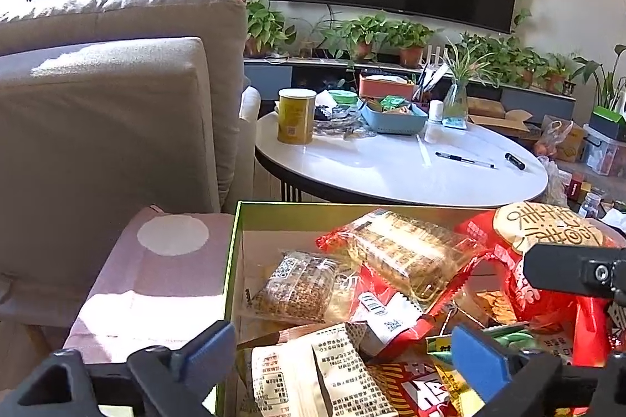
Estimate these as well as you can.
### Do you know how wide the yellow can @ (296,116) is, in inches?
Edge to edge, the yellow can @ (296,116) spans 3.1 in.

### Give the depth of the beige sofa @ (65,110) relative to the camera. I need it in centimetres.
The beige sofa @ (65,110) is at a depth of 35.7 cm.

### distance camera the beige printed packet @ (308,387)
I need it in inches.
The beige printed packet @ (308,387) has a depth from the camera of 6.5 in.

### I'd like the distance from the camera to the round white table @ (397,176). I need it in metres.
The distance from the camera to the round white table @ (397,176) is 0.787 m.

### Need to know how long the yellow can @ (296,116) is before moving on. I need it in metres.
From one end to the other, the yellow can @ (296,116) is roughly 0.123 m.

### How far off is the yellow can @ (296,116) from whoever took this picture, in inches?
From the lens, the yellow can @ (296,116) is about 34.2 in away.

